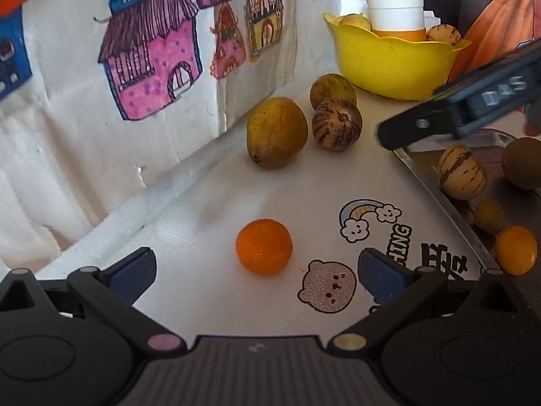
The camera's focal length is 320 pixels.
Between the brown-yellow fruit near column 276, row 127 and the small orange near column 264, row 242, the tinier object in reality is the small orange.
In the image, the yellow bowl near column 390, row 67 is, relative to the small orange near column 264, row 242, on the right.
From the brown-yellow fruit near column 276, row 127, the spot where the yellow bowl near column 390, row 67 is lies, in the camera's frame, 15.5 centimetres right, 9.8 centimetres up and 10.7 centimetres forward.
the depth move for the brown-yellow fruit near column 276, row 127 to reach the small orange near column 264, row 242, relative to the camera, is closer
The small orange near column 264, row 242 is the target; the vertical direction the yellow bowl near column 390, row 67 needs to travel in the image is down.
